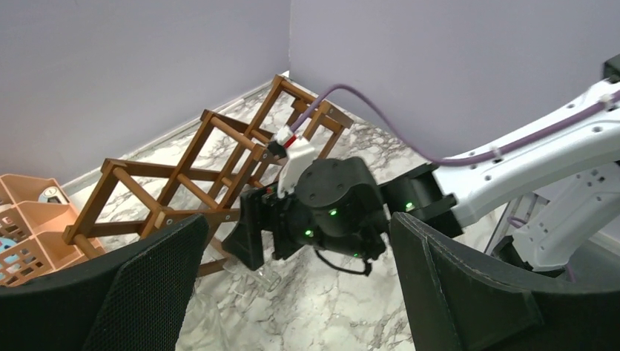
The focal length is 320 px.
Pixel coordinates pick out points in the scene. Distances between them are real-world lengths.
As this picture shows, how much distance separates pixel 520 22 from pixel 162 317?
747 mm

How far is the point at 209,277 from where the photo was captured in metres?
0.556

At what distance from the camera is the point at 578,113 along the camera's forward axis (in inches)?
10.96

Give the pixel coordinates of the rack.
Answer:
[182, 182]

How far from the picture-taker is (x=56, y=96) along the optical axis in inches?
22.43

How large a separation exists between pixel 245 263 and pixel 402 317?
30.2 centimetres

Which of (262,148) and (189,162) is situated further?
(189,162)

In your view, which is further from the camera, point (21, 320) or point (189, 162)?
point (189, 162)

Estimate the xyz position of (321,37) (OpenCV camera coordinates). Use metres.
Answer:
(0.033, -0.390, 0.911)

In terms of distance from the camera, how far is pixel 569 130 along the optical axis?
0.280 meters

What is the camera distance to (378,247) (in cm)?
34.8

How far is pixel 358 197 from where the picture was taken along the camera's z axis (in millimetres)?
289

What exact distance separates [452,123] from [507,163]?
1.787 feet

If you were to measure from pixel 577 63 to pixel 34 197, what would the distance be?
3.367 feet

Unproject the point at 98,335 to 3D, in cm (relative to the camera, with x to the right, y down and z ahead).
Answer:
(-4.8, 3.6, 7.2)

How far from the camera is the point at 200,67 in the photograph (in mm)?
778

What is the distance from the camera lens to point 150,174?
467 mm

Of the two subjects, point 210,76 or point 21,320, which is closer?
point 21,320
